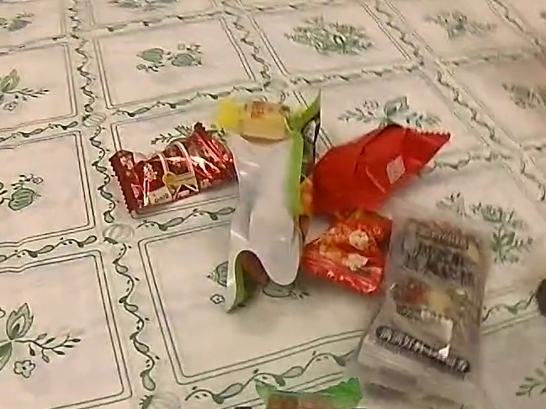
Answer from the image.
> Rotate the picture so its right edge becomes the top. Is the small red packet at 345,256 now above or below the red snack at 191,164?
A: above B: below
A
> Looking at a transparency of this image from its reverse side, is the red snack to the left or right?
A: right B: left
A
> Would the small red packet at 345,256 have a bigger row number than the red snack in an image array where row 0 is the top?
A: yes B: no
A
